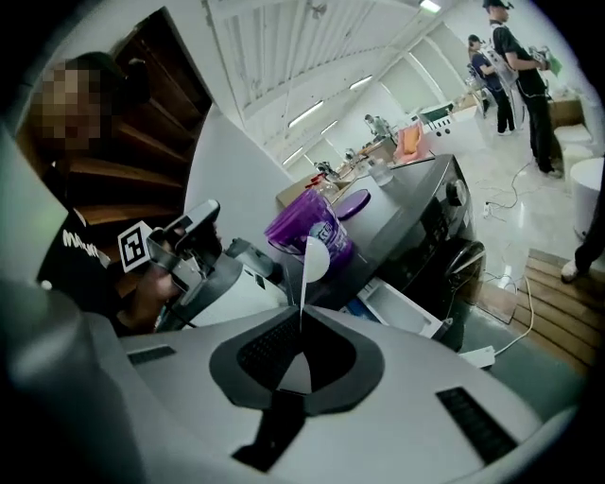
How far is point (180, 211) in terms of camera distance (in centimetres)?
125.9

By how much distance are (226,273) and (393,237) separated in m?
0.520

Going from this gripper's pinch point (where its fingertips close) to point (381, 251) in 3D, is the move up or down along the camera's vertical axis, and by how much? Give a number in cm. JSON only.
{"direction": "up", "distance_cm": 2.7}

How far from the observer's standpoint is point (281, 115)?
104.99 inches

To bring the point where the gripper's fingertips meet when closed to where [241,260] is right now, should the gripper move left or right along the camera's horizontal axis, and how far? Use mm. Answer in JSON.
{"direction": "left", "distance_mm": 466}

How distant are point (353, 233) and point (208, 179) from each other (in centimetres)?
162.7

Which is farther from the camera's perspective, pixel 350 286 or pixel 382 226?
pixel 382 226

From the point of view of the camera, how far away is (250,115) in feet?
5.702

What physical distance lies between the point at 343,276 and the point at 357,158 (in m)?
6.736

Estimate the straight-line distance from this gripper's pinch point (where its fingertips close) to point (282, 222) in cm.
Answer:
18.3

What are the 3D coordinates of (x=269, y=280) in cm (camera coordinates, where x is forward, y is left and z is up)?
(110.1, 26.5, -34.1)

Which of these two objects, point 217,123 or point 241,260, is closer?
point 241,260

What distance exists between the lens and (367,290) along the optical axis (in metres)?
0.269

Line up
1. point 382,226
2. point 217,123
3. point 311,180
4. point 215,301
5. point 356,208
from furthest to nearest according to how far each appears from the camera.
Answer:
point 217,123, point 311,180, point 356,208, point 215,301, point 382,226

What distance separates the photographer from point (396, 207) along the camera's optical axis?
0.990ft

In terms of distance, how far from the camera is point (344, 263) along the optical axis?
0.314 metres

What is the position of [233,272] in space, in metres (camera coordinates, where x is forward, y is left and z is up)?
(0.505, 0.262, -0.133)

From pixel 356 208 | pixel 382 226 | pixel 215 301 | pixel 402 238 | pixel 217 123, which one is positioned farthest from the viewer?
pixel 217 123

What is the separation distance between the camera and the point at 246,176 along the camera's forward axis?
1.441 m

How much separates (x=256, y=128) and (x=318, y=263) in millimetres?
3388

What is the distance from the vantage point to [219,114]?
1.218 meters

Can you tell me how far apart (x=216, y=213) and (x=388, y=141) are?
498.5cm

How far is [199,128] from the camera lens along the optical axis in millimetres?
1122

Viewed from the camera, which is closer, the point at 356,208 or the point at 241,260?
the point at 356,208

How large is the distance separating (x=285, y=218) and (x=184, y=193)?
164.9 centimetres

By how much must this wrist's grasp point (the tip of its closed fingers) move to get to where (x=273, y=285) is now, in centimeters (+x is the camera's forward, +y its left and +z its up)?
(63.1, 15.1, -20.7)

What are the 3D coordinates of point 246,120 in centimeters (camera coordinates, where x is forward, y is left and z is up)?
(174.4, 86.9, 179.5)
